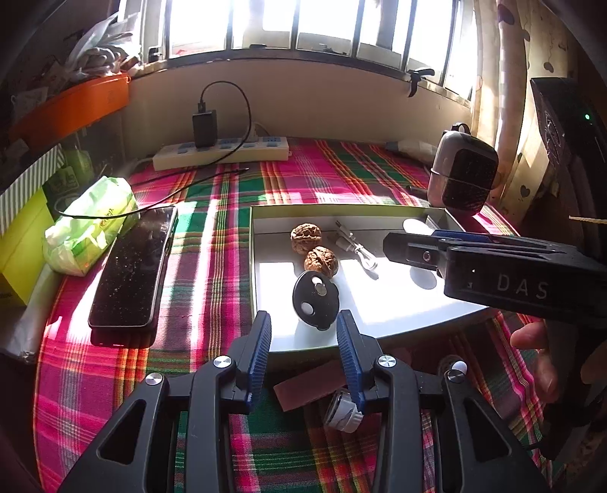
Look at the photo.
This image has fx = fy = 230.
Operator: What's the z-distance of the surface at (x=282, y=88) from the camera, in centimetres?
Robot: 40.7 centimetres.
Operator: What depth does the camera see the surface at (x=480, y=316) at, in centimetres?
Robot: 16.7 centimetres.
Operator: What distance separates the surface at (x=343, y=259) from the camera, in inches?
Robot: 8.9 inches.
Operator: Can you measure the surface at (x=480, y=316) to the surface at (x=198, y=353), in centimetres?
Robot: 24.3 centimetres.
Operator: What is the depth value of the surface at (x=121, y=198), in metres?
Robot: 0.218 metres.
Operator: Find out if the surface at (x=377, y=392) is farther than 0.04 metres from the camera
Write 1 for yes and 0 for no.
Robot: 1
